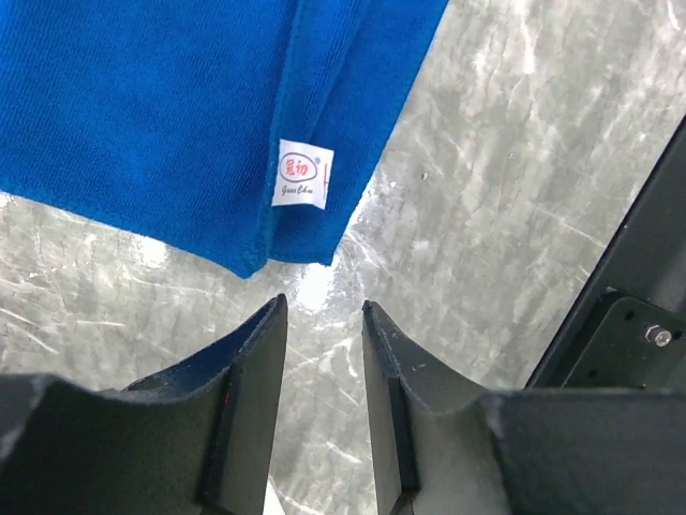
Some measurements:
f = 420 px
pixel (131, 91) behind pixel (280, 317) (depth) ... 3 cm.
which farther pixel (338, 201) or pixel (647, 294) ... Pixel (647, 294).
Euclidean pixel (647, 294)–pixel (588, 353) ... 5 cm.
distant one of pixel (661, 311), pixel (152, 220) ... Pixel (661, 311).
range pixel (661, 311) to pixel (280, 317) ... 23 cm.
